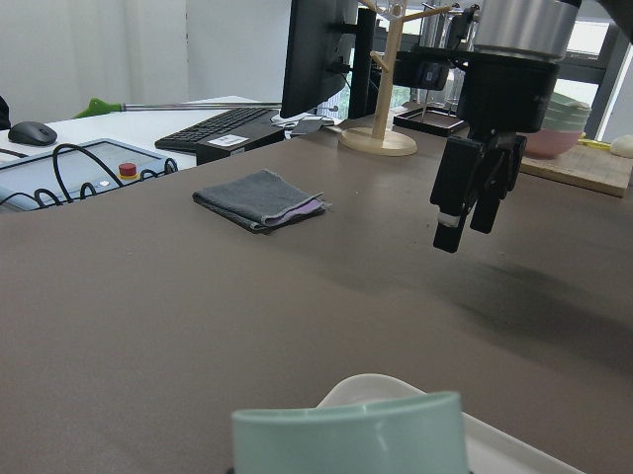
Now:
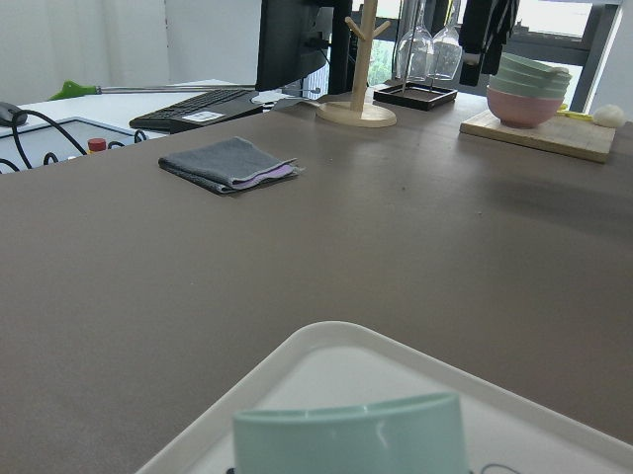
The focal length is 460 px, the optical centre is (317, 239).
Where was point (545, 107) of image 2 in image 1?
[565, 139]
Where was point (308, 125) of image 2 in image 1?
[331, 154]
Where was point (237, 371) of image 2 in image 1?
hidden
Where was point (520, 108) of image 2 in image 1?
[540, 139]
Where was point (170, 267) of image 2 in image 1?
[212, 310]
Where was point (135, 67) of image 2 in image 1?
[155, 80]
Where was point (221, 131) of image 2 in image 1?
[249, 162]
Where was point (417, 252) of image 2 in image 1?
[445, 296]
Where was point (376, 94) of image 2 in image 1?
[395, 119]
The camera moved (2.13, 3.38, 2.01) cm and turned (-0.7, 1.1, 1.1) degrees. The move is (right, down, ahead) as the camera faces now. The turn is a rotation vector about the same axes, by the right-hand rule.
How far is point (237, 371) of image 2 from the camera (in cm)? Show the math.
Same point in image 1: hidden, so can't triangulate
Depth: about 26.5 cm
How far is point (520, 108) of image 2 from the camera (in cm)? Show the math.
Same point in image 1: (540, 139)
Lens distortion: small
With the camera's turn undone = (540, 139) rotated by (0.7, -1.1, -1.1) degrees = (528, 130)
Parallax in y = 130 - 108 = 22 px
Pixels from centre = 130 - 239 = -109 px
Depth = (focal length * move down - pixels from centre * move ahead) / parallax = (460 * 3.38 - (-109) * 2.01) / 22 = (1554.8 - (-219.09)) / 22 = 1773.89 / 22 = 80.6 cm
